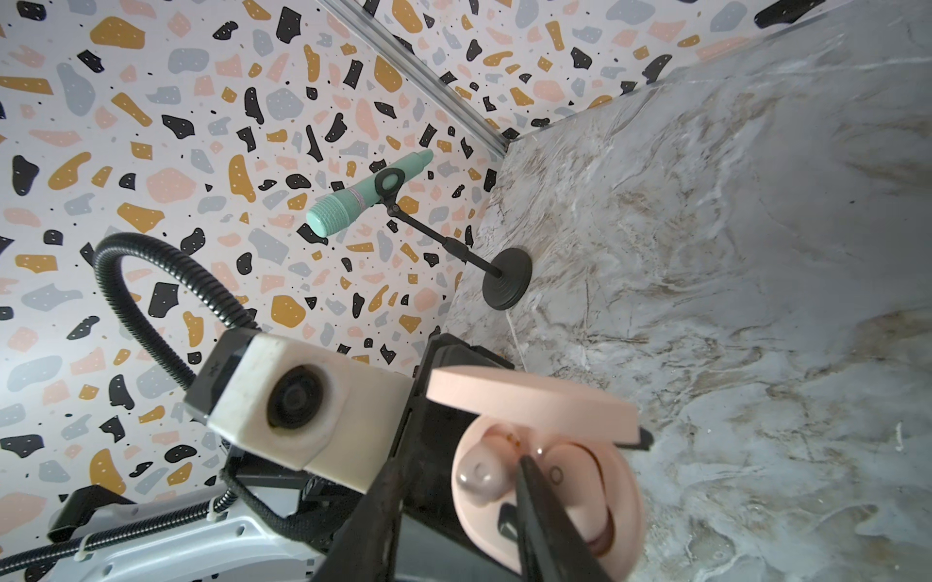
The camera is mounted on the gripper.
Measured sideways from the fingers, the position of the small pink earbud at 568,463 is 3.1 centimeters right.
